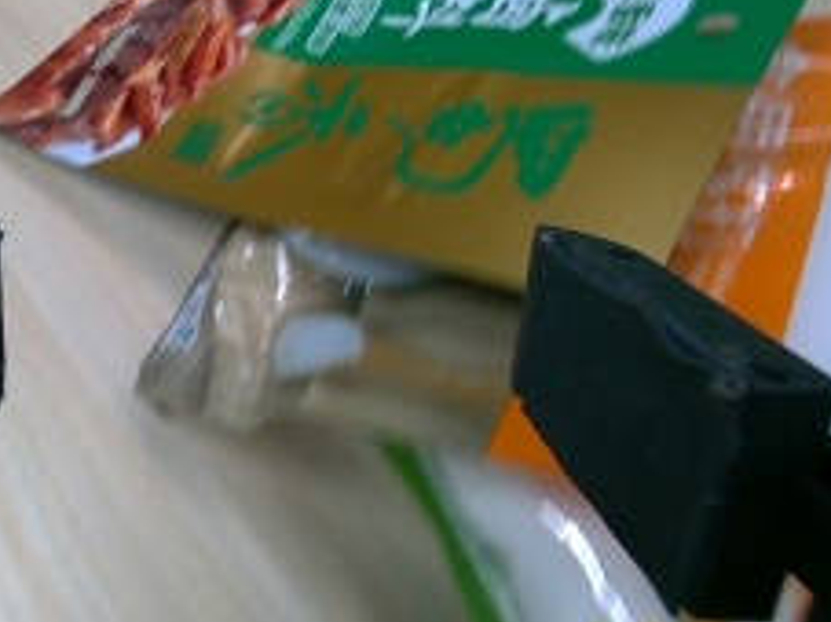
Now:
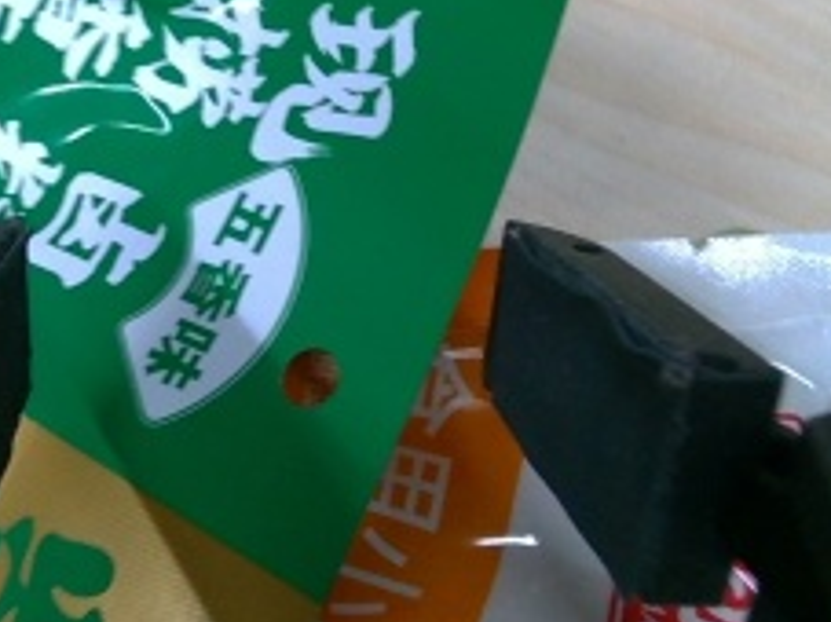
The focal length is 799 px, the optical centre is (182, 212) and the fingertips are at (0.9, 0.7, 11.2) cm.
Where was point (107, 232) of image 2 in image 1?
[535, 9]
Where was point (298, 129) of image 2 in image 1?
out of view
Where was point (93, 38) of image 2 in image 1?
out of view
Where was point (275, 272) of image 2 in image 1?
[675, 0]
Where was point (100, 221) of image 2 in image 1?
[527, 6]
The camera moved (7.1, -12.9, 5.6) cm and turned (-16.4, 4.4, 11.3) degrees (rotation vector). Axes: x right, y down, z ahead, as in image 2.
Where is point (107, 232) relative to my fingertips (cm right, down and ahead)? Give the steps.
Same point in image 1: (535, 9)
Lens distortion: small
With the camera's turn undone = (535, 9) rotated by (16.4, -4.4, -11.3) degrees = (432, -320)
Shift in y = -320 - 232 = -552 px
Pixels from centre = -320 - 212 = -532 px
Depth = (focal length × move down - pixels from centre × move ahead) / shift = (799 × (-12.9) - (-532) × 5.6) / (-552) = (-10307.1 - (-2979.2)) / (-552) = -7327.9 / (-552) = 13.3 cm
Right of the camera = (x - centre x) × depth / focal length = (107 - 182) × 13.3 / 799 = -1.2 cm
Down from the camera = (y - centre y) × depth / focal length = (232 - 212) × 13.3 / 799 = 0.3 cm
Offset = (right, down, depth) - fingertips = (-1.2, 0.3, 13.3) - (0.9, 0.7, 11.2) = (-2.1, -0.4, 2.1) cm
Would closing now pinch that exact spot? no
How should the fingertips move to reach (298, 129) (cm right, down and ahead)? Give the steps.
Same point in image 1: out of view, so can't triangulate
Depth ≈ 12.1 cm
Right of the camera = (x - centre x) × depth / focal length = (298 - 182) × 12.1 / 799 = 1.8 cm
Down from the camera = (y - centre y) × depth / focal length = (129 - 212) × 12.1 / 799 = -1.3 cm
Offset = (right, down, depth) - fingertips = (1.8, -1.3, 12.1) - (0.9, 0.7, 11.2) = (0.9, -2.0, 0.9) cm
Would closing now pinch that exact spot? maybe
